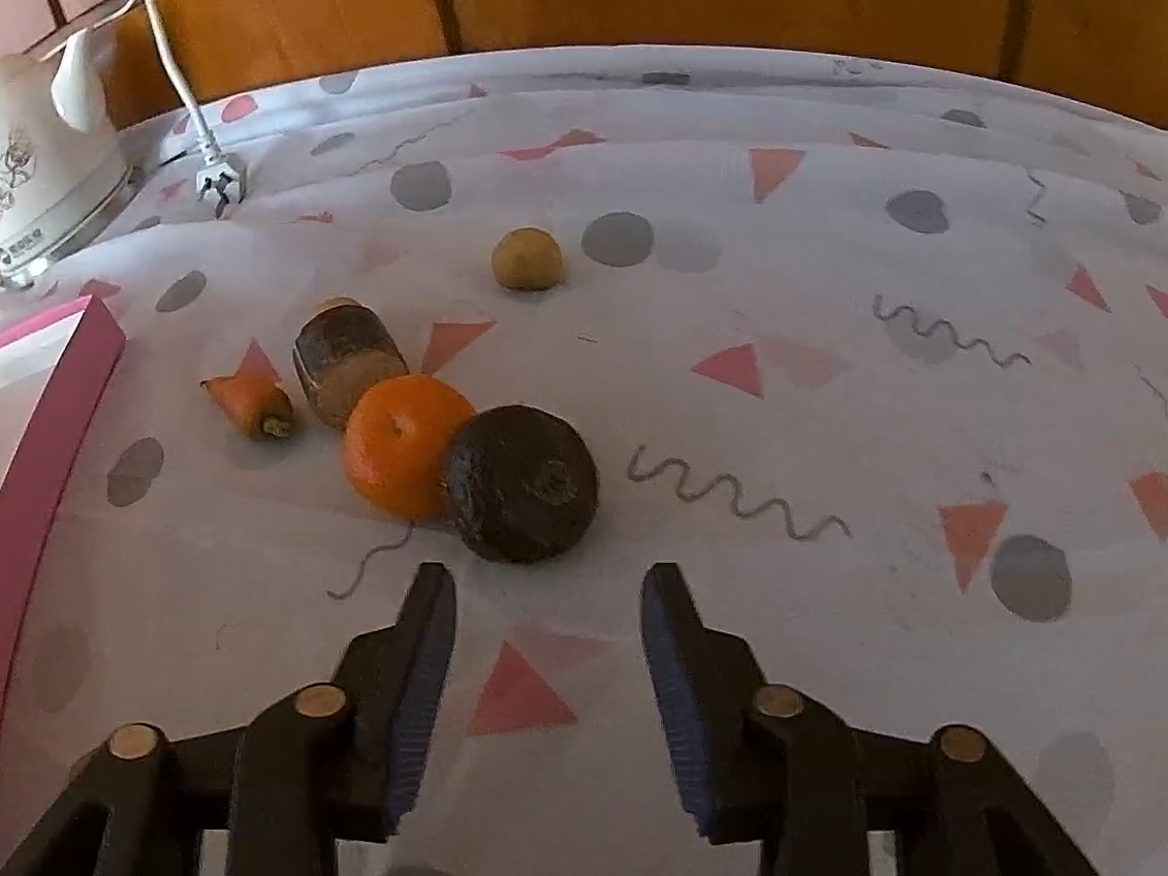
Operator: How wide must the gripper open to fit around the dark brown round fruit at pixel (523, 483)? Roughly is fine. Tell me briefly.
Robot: roughly 4 centimeters
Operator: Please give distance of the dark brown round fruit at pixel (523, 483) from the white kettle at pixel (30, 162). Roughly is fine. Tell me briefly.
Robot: Approximately 44 centimeters.
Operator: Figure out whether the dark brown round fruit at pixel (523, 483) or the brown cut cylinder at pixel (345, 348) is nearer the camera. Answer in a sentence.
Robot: The dark brown round fruit is closer.
